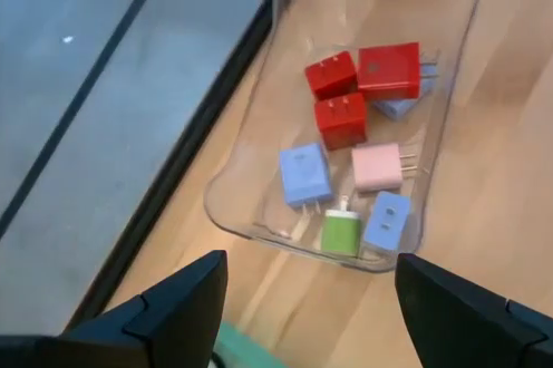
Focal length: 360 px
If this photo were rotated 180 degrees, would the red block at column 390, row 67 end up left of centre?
yes
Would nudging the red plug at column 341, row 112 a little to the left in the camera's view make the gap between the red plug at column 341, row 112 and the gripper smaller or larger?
smaller
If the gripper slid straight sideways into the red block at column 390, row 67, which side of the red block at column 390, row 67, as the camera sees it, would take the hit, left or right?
left
